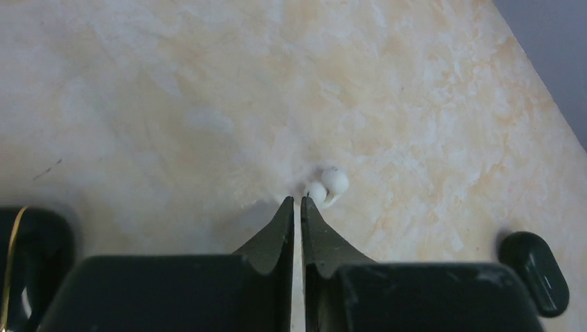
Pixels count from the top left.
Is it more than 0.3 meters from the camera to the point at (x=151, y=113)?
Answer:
No.
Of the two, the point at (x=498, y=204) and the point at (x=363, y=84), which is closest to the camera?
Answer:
The point at (x=363, y=84).
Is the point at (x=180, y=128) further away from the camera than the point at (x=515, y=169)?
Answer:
No.
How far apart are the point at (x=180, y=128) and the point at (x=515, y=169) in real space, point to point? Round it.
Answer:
0.27 meters.
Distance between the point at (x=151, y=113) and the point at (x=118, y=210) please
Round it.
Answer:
0.05 meters.
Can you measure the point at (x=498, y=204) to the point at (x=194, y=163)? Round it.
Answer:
0.24 meters.
